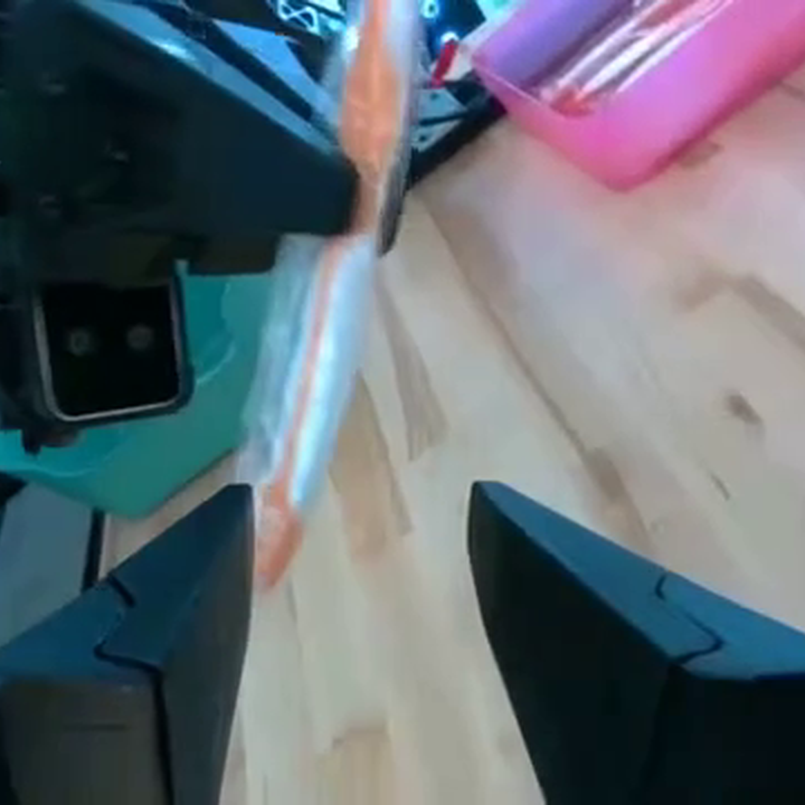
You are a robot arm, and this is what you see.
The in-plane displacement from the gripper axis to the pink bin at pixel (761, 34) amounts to 247mm right and 104mm up.
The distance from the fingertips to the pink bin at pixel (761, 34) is 449mm.
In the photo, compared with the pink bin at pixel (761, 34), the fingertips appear lower.
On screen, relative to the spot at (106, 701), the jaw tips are higher.
